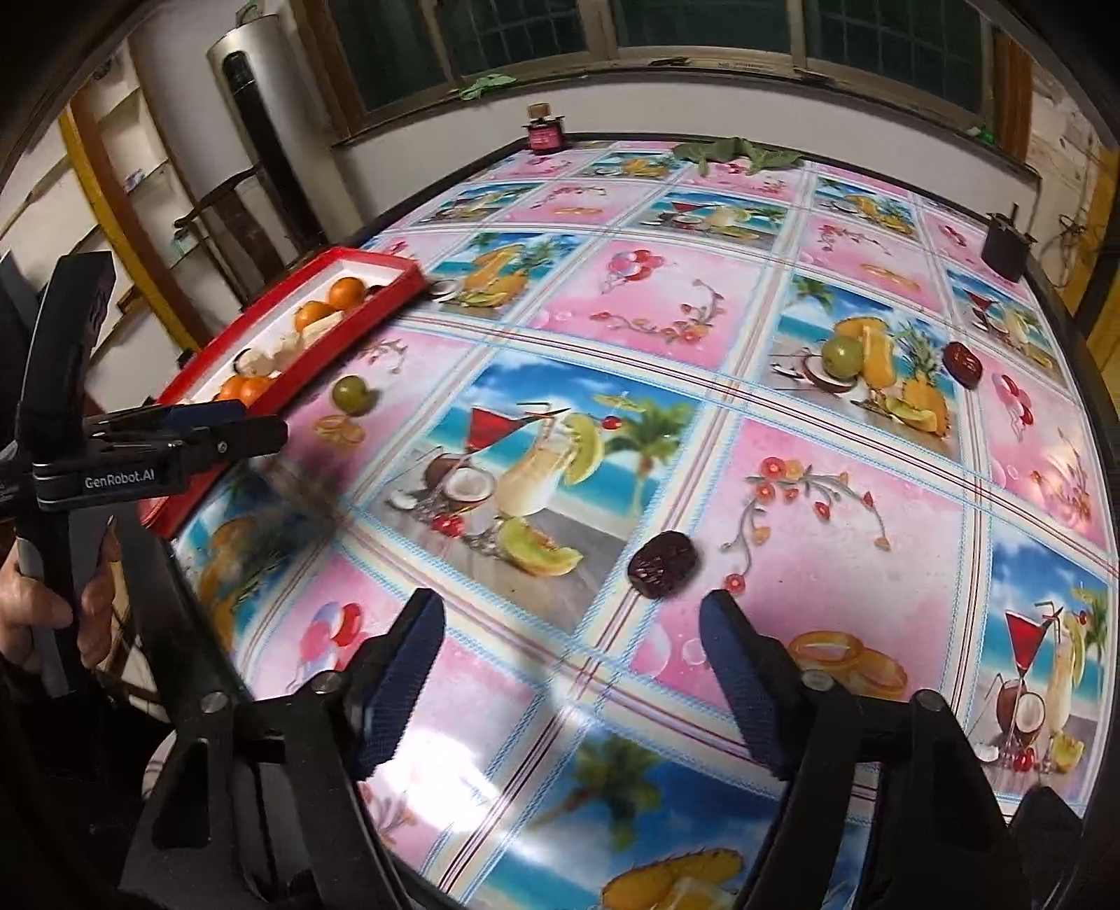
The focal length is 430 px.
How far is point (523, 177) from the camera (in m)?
0.473
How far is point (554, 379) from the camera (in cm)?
22.9
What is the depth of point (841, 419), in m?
0.184
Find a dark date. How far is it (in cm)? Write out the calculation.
Position in the image: (663, 564)
Opposite edges: (638, 592), (691, 539)
Size in pixels = sqrt((691 - 638)**2 + (592 - 539)**2) = 75 px
Physical size ~ 2.7 cm
Depth = focal length * physical size / size in pixels = 430 * 2.7 / 75 = 15.5 cm
